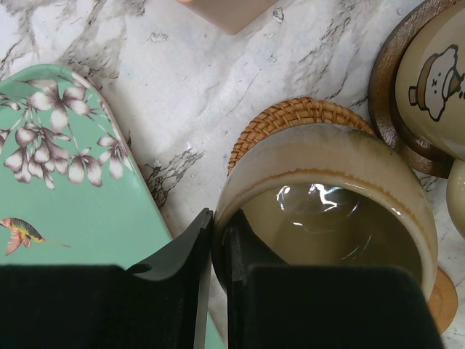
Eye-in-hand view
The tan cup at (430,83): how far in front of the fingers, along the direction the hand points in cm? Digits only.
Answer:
2.8
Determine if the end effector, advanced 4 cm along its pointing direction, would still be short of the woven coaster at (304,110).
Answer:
yep
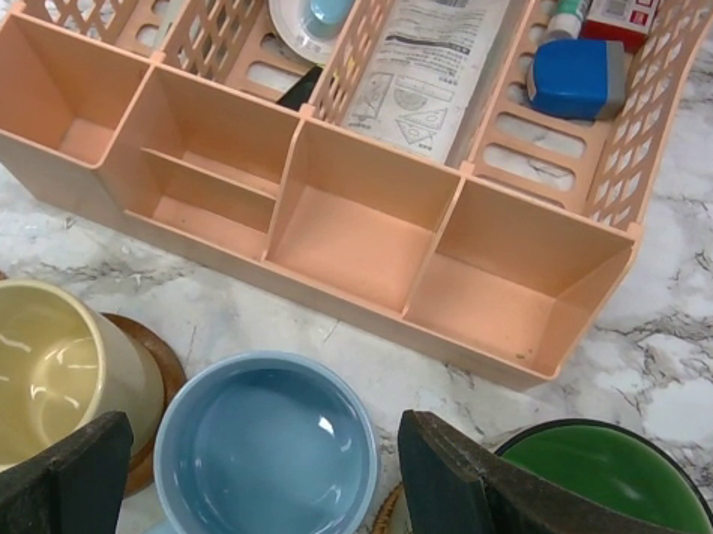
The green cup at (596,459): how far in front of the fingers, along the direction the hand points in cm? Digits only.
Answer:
3.8
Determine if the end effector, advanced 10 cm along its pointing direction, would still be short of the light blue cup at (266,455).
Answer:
nope
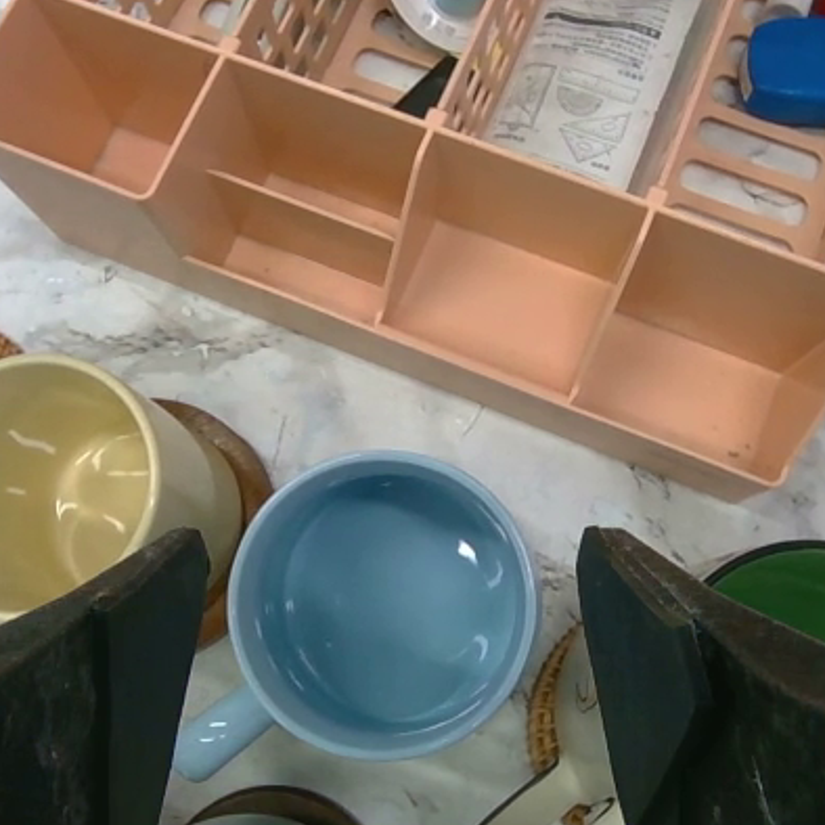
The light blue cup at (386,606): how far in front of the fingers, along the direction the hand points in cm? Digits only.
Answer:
7.4
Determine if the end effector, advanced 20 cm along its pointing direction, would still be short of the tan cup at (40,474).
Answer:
nope
